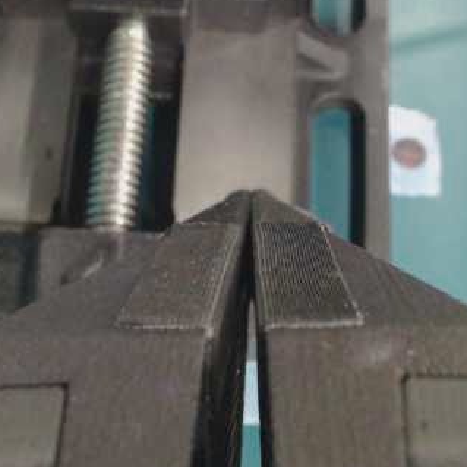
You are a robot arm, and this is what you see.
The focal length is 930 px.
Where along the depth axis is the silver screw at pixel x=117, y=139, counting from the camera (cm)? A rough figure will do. 24
